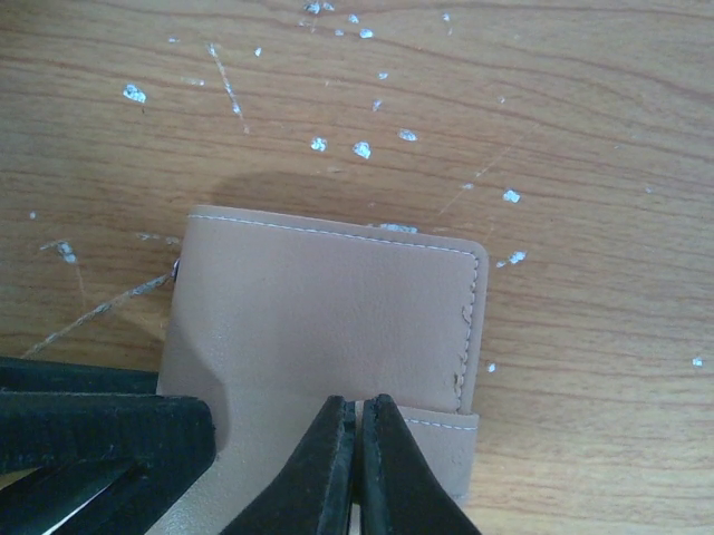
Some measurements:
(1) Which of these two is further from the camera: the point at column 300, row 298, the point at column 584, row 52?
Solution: point at column 584, row 52
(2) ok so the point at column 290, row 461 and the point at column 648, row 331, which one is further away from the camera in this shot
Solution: point at column 648, row 331
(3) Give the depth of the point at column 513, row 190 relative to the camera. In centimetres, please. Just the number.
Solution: 12.7
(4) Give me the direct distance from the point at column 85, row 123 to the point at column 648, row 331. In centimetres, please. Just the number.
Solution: 17.2
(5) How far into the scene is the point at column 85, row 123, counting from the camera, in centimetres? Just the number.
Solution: 11.7
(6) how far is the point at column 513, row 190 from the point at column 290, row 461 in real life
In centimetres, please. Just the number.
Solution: 9.8
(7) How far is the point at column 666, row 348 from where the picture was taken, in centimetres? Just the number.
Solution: 13.0
